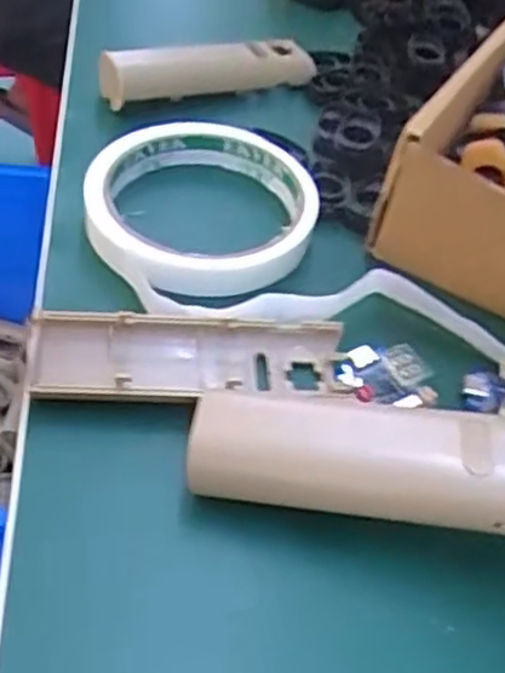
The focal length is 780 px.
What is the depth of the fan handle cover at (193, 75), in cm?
37.6
